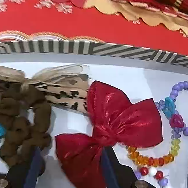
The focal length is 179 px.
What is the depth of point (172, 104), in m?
0.166
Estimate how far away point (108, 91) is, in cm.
16.2
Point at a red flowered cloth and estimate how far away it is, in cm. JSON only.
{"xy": [43, 18], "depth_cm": 22.7}
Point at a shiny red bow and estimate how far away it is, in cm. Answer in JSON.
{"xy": [118, 122], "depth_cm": 15.5}
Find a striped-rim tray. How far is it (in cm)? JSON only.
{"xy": [60, 47], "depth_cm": 17.2}
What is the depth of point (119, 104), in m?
0.160
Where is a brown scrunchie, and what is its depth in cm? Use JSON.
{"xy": [26, 128], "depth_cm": 14.7}
